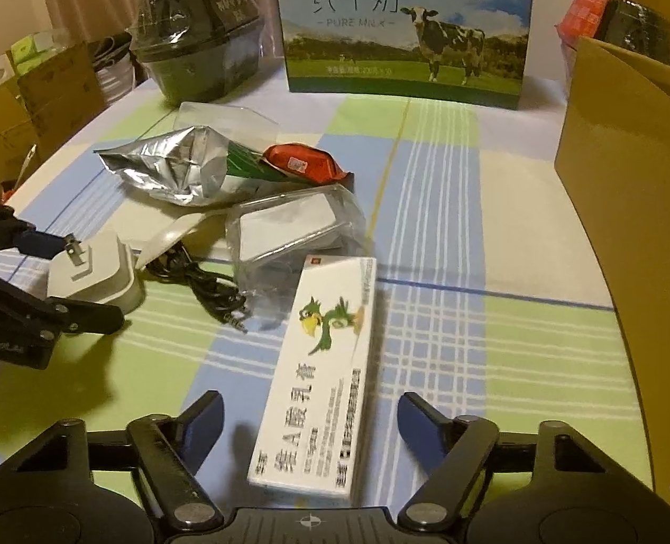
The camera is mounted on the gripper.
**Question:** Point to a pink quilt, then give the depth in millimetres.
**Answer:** Pink quilt not visible

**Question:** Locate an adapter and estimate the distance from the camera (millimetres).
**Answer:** x=99, y=277, 211mm

